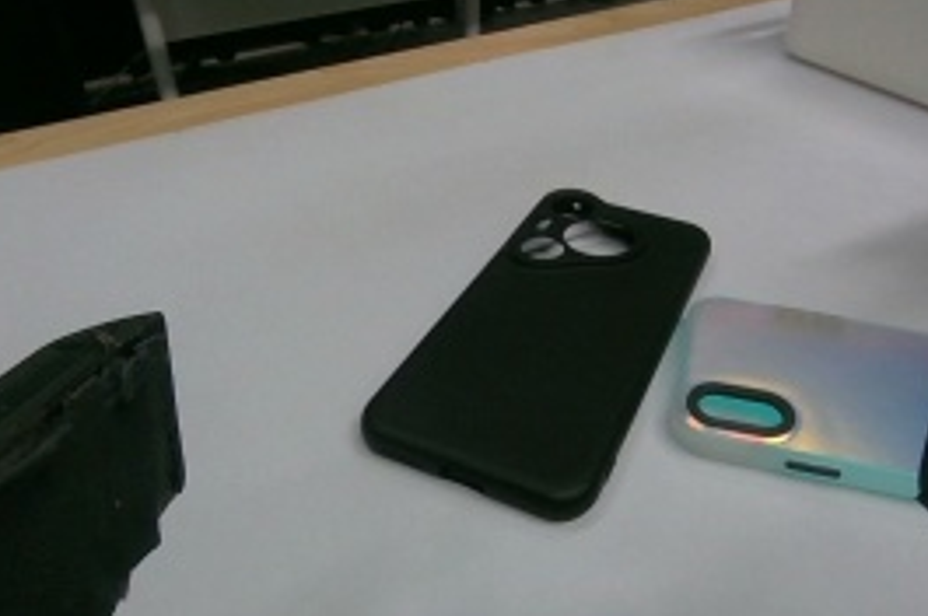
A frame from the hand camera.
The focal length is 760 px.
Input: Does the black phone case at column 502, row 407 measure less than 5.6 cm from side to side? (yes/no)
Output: No.
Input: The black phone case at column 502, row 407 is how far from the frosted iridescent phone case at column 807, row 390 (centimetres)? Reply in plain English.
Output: They're about 10.0 cm apart.
